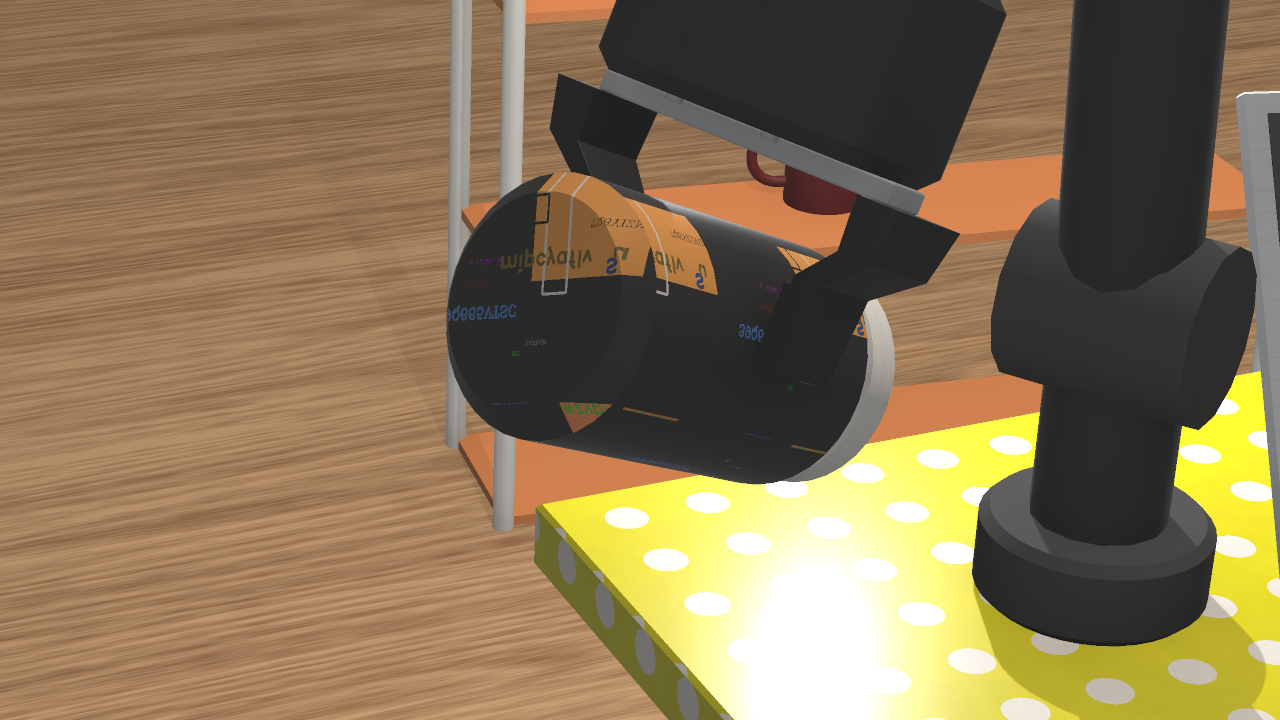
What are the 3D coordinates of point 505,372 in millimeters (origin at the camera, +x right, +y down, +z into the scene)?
(-34, 3, 670)

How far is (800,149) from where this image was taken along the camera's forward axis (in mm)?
691

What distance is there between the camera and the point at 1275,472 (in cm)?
104.2

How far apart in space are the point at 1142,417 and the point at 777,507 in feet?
0.58

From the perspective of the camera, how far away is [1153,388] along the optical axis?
0.97 metres

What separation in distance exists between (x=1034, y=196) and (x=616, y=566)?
1.48m

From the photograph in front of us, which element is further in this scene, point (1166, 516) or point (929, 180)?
point (1166, 516)

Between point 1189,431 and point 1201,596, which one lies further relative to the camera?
point 1189,431

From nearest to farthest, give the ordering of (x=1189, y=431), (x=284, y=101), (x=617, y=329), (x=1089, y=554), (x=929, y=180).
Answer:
1. (x=617, y=329)
2. (x=929, y=180)
3. (x=1089, y=554)
4. (x=1189, y=431)
5. (x=284, y=101)

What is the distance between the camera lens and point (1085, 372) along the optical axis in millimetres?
986

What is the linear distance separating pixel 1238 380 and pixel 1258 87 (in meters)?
2.36

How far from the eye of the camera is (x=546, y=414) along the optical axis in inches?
26.03

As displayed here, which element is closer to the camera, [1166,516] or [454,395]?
[1166,516]

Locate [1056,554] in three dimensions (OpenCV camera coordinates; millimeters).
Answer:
(156, 73, 1010)

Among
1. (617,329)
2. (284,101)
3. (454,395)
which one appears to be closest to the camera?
(617,329)

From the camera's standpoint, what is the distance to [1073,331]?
981mm

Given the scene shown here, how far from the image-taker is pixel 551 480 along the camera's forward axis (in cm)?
241.8

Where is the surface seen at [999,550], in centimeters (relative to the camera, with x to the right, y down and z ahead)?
(13.7, 7.3, 102.4)

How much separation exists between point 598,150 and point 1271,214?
0.41 meters

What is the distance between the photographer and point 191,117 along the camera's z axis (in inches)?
127.82

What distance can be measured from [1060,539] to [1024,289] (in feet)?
0.33

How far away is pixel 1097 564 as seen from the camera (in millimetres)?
1005

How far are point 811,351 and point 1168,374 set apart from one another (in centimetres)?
31.5
